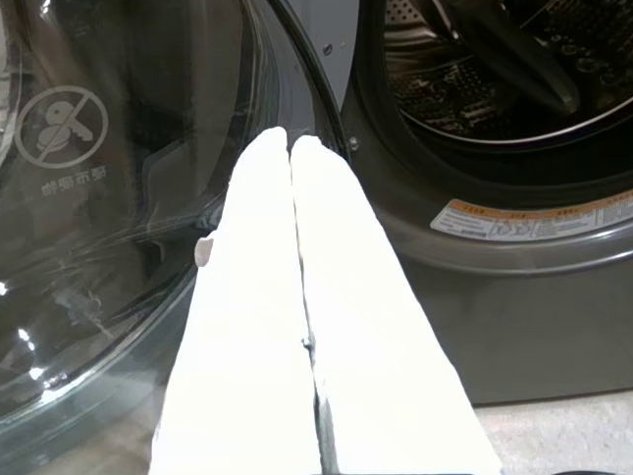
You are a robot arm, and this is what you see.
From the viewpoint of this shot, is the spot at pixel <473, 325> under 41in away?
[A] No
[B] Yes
[B]
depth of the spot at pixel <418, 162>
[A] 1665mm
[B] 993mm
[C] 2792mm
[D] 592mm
[D]
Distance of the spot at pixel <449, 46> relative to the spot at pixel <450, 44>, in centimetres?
0.6cm
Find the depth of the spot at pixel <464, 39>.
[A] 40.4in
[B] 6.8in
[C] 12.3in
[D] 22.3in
[A]
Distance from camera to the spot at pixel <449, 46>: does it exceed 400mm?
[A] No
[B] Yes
[B]
